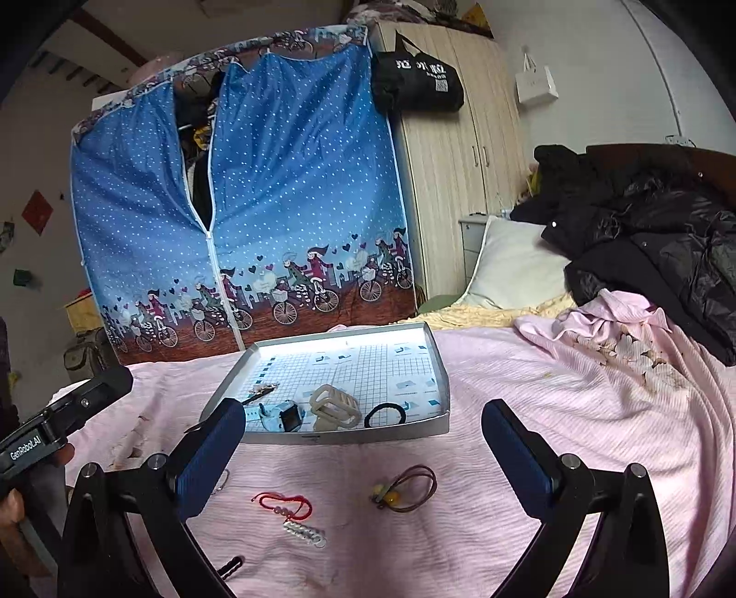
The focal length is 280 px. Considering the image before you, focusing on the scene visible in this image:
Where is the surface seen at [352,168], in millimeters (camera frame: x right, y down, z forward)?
(-42, -576, 960)

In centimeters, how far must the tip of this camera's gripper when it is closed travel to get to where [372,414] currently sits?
25.1

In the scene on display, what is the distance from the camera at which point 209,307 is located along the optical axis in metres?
1.035

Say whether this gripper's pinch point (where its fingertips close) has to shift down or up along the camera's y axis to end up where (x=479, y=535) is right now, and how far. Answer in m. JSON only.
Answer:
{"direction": "down", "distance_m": 0.143}

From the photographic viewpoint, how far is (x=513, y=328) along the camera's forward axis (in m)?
0.533

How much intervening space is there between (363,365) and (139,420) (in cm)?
42.8

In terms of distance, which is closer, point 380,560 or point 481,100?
point 380,560

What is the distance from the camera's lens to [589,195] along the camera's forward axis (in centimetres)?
51.0

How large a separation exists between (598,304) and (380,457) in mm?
496

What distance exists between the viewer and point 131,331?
3.278 ft

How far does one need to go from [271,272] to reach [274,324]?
0.219 metres

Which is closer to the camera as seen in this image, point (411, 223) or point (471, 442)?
point (471, 442)

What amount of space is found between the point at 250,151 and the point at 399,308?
0.925 meters

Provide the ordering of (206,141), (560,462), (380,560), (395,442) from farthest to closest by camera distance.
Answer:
(206,141), (395,442), (380,560), (560,462)

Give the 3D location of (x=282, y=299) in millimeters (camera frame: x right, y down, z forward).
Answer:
(-321, -82, 1082)

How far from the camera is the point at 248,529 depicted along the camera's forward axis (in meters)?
0.217

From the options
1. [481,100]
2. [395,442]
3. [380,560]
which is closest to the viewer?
[380,560]

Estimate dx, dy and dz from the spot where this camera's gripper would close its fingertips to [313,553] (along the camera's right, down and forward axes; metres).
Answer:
(-0.047, 0.178, 0.063)

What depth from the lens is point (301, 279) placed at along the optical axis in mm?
1067

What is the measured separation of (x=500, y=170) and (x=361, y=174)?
27.75 inches

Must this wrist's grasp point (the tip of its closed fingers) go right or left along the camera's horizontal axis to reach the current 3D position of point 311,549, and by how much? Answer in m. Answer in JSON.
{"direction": "left", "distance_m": 0.050}

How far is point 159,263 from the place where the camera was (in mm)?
932

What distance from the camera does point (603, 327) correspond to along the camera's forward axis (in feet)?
1.297

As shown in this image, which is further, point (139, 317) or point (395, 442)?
point (139, 317)

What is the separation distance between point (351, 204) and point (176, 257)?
73.3 cm

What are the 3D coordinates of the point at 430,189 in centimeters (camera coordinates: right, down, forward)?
(29.1, -57.0, 111.3)

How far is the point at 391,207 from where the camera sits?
3.569 ft
